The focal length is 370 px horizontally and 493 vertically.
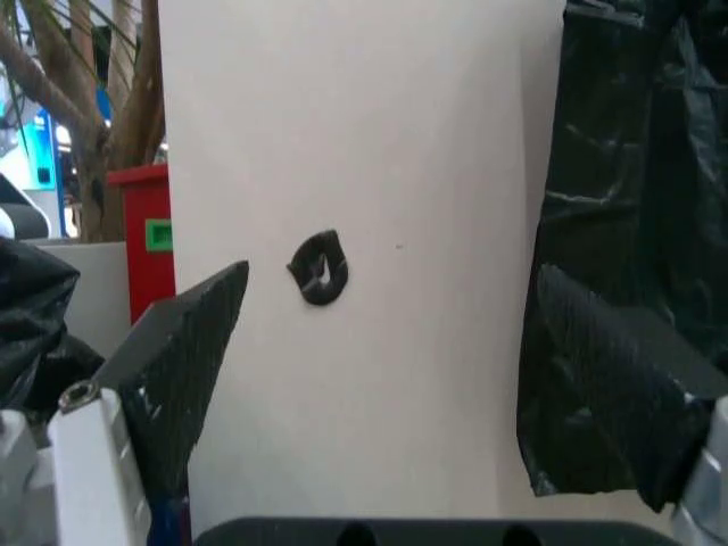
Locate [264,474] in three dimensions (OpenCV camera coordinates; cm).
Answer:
(-12.3, 19.0, 46.7)

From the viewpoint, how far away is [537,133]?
0.406 metres

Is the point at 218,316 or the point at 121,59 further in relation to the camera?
the point at 121,59

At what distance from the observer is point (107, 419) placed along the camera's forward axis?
0.069 metres

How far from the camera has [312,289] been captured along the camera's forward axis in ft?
1.448

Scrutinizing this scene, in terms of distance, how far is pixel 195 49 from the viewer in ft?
1.393

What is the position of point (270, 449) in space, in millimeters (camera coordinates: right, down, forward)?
(-114, 165, 464)

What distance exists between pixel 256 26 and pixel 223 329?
384mm

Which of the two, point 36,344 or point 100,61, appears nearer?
point 36,344

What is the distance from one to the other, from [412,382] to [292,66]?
1.008 feet

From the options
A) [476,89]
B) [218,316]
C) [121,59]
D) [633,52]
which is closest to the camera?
[218,316]

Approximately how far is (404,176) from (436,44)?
11.2 cm

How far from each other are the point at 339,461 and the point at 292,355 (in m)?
0.115

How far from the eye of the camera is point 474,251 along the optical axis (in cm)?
42.1

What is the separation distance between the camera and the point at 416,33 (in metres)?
0.403

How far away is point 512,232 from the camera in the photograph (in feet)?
1.368

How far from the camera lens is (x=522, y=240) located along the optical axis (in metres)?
0.418

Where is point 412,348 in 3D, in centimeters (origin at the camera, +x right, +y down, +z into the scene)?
(6.0, 6.5, 43.8)

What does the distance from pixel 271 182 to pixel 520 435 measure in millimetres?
340

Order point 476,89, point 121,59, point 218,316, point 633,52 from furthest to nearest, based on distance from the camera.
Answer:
1. point 121,59
2. point 476,89
3. point 633,52
4. point 218,316

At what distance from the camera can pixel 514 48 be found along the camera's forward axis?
397 mm

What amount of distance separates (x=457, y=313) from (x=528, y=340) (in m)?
0.087

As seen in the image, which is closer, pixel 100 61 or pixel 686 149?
pixel 686 149
